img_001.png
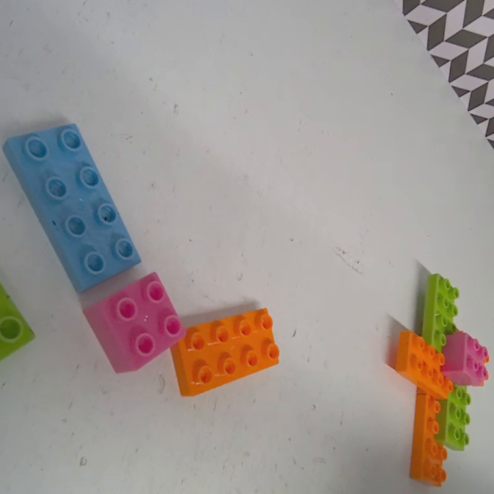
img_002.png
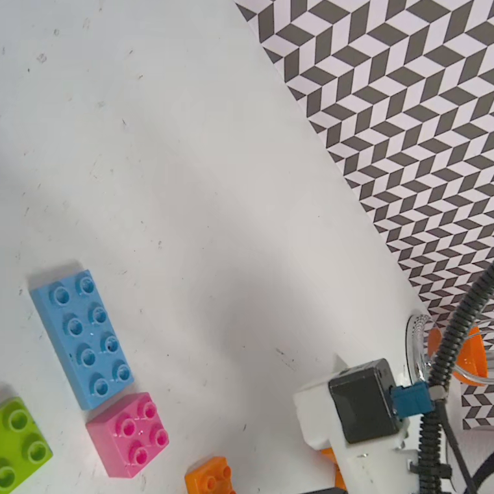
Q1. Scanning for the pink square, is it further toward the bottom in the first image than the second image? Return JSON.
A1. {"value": "no"}

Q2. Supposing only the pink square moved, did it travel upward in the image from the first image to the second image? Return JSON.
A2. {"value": "no"}

